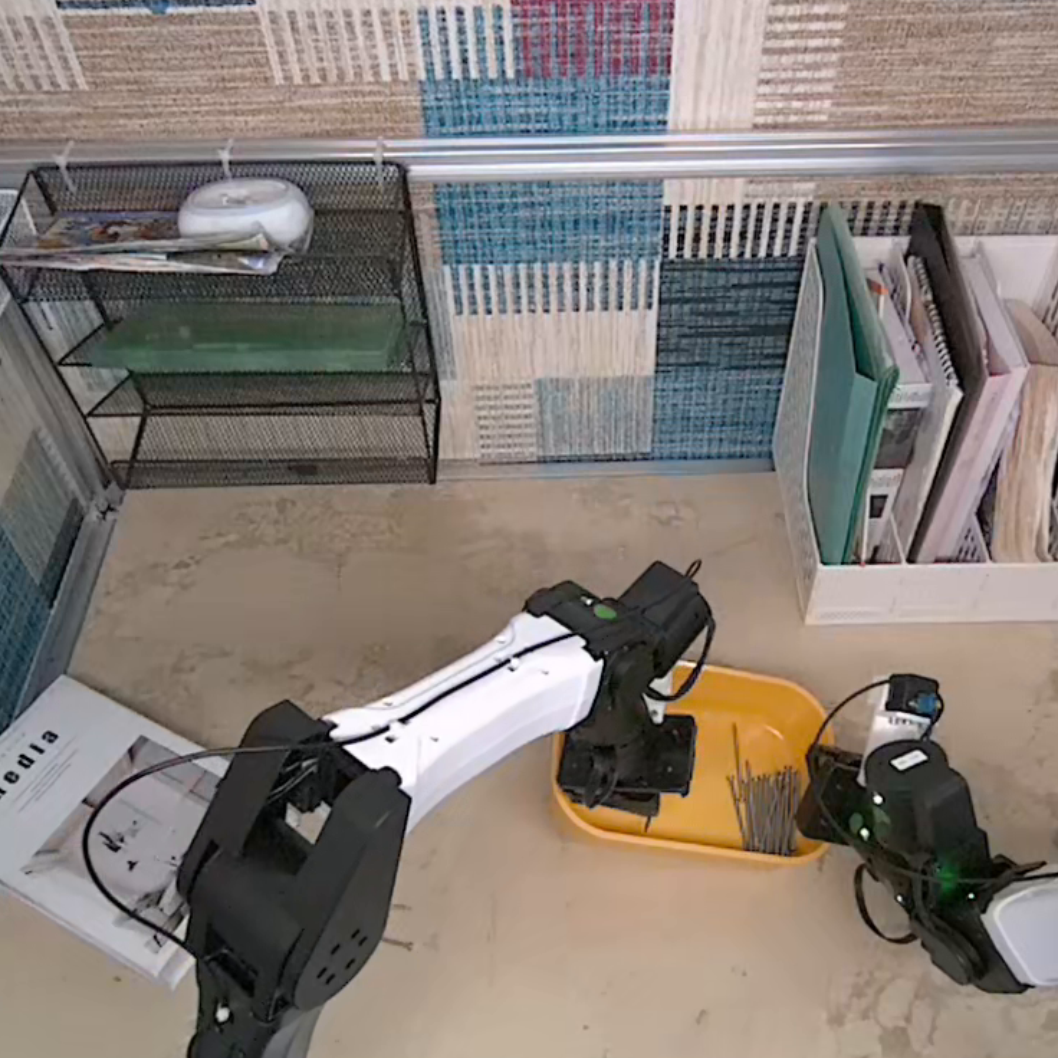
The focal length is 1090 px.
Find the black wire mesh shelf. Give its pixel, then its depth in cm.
(224, 324), 109.6 cm
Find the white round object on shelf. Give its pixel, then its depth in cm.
(246, 207), 91.0 cm
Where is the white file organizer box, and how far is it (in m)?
(966, 426), 0.902 m
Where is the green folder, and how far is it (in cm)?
(857, 370), 86.8 cm
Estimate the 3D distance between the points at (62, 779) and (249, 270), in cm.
47.1
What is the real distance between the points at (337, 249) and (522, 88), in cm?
24.3
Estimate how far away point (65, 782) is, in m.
0.949
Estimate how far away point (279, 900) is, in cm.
52.7
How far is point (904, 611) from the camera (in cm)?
107.5
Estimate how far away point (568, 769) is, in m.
0.837
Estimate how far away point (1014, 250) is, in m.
1.047
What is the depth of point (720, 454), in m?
1.263
